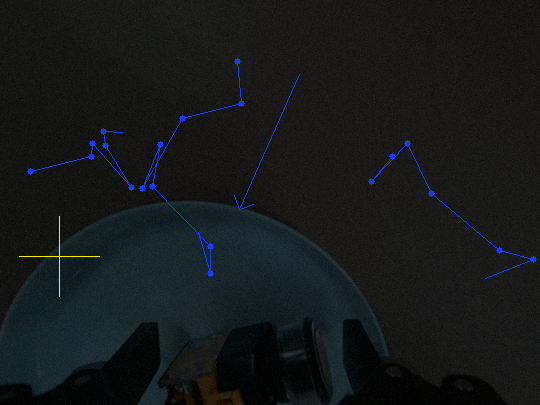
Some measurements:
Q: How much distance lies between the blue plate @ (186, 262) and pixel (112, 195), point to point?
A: 5.0 centimeters
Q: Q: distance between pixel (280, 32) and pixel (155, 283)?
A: 13.7 centimeters
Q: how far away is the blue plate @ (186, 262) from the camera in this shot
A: 16.4 centimeters
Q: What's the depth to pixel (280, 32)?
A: 15.3 centimeters
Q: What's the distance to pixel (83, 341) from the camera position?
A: 16.8 centimeters
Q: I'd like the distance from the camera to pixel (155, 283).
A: 16.5 centimeters
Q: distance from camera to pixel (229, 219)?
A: 15.5 centimeters
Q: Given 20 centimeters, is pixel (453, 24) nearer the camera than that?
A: Yes
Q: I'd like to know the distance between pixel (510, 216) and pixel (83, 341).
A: 22.5 centimeters
